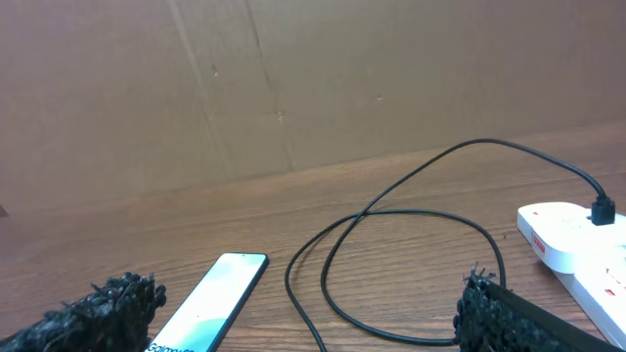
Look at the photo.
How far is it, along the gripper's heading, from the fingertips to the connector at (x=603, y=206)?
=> 150 millimetres
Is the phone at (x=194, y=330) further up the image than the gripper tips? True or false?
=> False
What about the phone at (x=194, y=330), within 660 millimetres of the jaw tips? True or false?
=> True
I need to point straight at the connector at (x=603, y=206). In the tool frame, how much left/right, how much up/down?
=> Right: 236 millimetres and down: 58 millimetres
